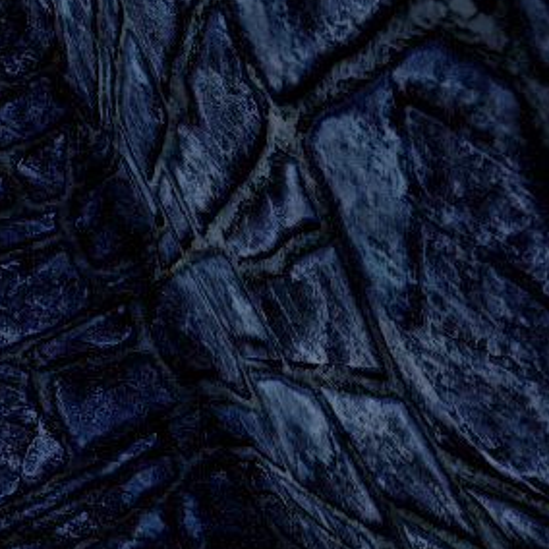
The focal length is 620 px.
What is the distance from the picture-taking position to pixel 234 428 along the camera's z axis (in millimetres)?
4161

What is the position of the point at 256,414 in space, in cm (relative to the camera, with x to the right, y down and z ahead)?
(-10, 72, 344)

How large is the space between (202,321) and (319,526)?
4.08 feet

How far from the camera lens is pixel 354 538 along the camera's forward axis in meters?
2.65

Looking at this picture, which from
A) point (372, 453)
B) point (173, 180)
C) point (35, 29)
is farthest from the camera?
point (35, 29)

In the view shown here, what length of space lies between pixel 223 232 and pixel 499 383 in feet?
4.62

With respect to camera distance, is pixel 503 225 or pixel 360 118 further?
pixel 360 118

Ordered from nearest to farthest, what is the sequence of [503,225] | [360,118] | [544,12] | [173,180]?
[544,12] < [503,225] < [360,118] < [173,180]

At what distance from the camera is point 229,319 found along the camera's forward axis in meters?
2.98

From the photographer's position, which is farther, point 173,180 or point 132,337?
point 132,337

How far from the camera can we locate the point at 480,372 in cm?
116

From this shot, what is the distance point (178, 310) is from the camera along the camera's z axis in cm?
413

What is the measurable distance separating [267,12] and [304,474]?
7.49ft

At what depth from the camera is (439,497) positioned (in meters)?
1.63

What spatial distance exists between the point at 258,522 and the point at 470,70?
4.03 metres

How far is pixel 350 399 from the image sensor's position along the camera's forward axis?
6.22ft

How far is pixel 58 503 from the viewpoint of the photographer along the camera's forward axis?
414 cm

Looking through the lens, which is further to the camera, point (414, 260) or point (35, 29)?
point (35, 29)

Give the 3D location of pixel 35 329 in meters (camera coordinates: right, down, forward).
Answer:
(-1.58, 0.34, 4.19)

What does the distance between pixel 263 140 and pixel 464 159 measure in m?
0.75

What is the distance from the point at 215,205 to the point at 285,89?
3.28ft

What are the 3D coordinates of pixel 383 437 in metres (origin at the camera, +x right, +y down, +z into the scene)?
(0.30, 0.44, 1.79)

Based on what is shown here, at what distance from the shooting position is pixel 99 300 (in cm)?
432
